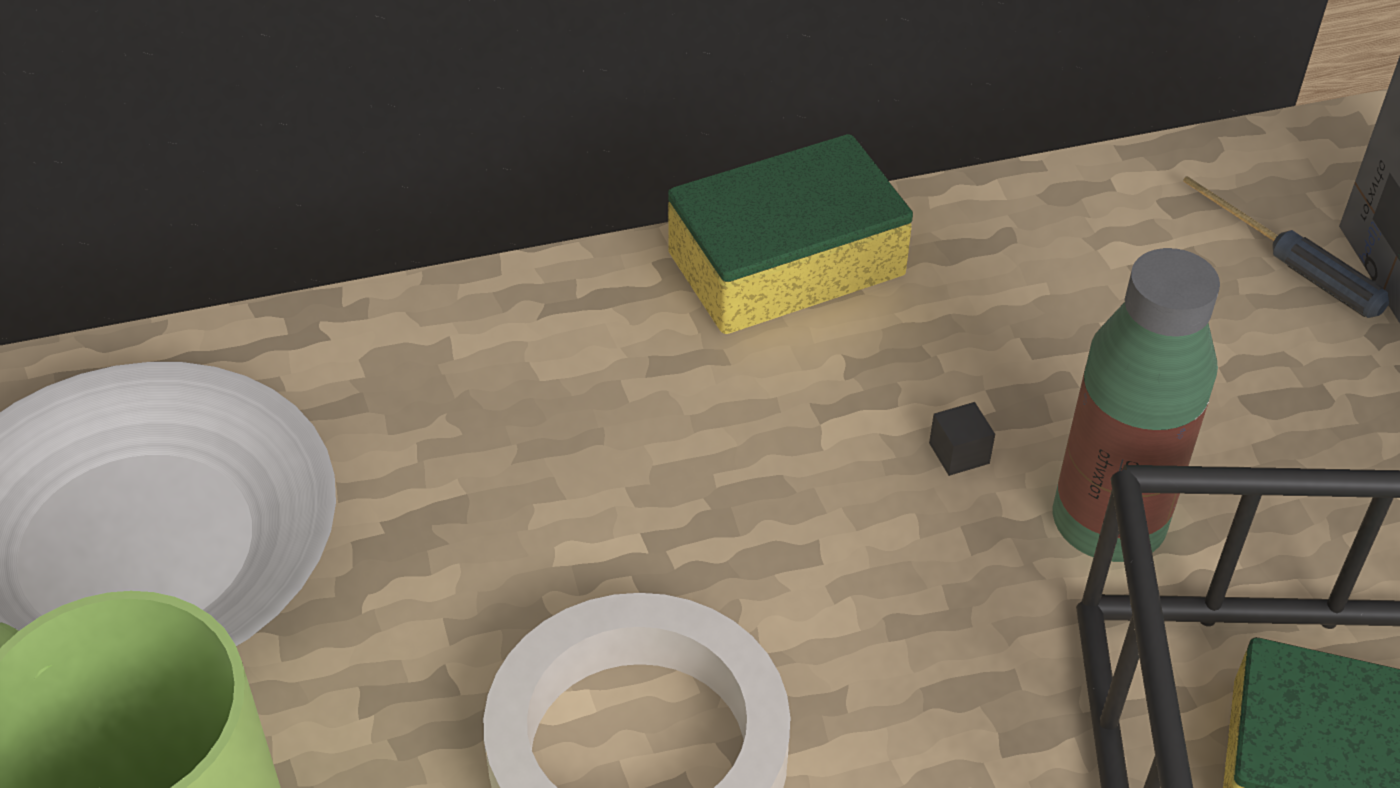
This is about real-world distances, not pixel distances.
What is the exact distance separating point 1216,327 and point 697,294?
224 mm

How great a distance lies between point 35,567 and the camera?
0.72 meters

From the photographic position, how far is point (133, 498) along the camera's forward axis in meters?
0.74

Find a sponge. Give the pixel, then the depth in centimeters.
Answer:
[788,232], 79.5 centimeters

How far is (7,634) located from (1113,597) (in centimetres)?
38.7

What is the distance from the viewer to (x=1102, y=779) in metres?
0.66

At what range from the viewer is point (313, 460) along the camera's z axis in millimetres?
733

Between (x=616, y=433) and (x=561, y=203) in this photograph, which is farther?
(x=561, y=203)

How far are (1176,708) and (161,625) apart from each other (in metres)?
0.32

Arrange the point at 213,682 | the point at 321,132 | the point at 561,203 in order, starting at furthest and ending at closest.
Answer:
the point at 561,203, the point at 321,132, the point at 213,682

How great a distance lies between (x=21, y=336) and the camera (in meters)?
0.98

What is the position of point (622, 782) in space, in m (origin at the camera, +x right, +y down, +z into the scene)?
(-0.027, 0.136, 0.662)

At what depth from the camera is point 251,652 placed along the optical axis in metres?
0.70

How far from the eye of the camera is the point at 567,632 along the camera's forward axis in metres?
0.68

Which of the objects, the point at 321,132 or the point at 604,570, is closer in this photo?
the point at 604,570

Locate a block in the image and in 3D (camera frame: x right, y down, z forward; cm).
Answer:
(961, 438), at (10.3, 1.8, 74.5)

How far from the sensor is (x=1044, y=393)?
2.580 ft

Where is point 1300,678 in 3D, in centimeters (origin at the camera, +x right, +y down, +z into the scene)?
(21.0, 10.0, 66.0)
